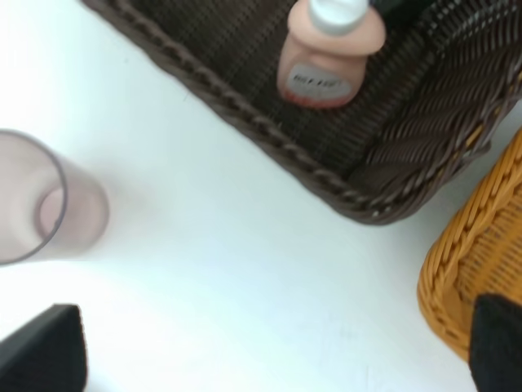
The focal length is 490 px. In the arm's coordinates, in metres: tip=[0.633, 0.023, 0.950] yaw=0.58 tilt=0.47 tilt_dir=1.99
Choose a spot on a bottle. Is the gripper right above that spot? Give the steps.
Bottle: at (334, 34)
Spot straight below the gripper: (241, 267)
Offset right in the image ≈ 0.044 m
Offset up in the image ≈ 0.123 m
Image right, in the arm's axes = (cos(yaw), sin(yaw)) = (cos(0.58), sin(0.58)) = (0.836, 0.548)
Image up, in the arm's axes = (-sin(yaw), cos(yaw)) = (-0.548, 0.836)
Move = offset right × image right + offset up × image up = 0.044 × (0.836, 0.548) + 0.123 × (-0.548, 0.836) = (-0.031, 0.127) m
Goal = tip + move = (0.633, 0.023) + (-0.031, 0.127) = (0.602, 0.150) m
Distance to move = √((-0.031)² + 0.127²) = 0.131 m
Lined up (within 0.02 m)? 0.131 ≥ 0.02, so no
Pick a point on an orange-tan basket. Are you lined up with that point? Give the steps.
Orange-tan basket: at (474, 260)
Spot straight below the gripper: (241, 267)
Offset right in the image ≈ 0.159 m
Offset up in the image ≈ 0.003 m
Image right, in the arm's axes = (cos(yaw), sin(yaw)) = (cos(0.58), sin(0.58)) = (0.836, 0.548)
Image up, in the arm's axes = (-sin(yaw), cos(yaw)) = (-0.548, 0.836)
Move = offset right × image right + offset up × image up = 0.159 × (0.836, 0.548) + 0.003 × (-0.548, 0.836) = (0.131, 0.090) m
Goal = tip + move = (0.633, 0.023) + (0.131, 0.090) = (0.764, 0.113) m
Distance to move = √(0.131² + 0.090²) = 0.159 m
Lined up (within 0.02 m)? 0.159 ≥ 0.02, so no
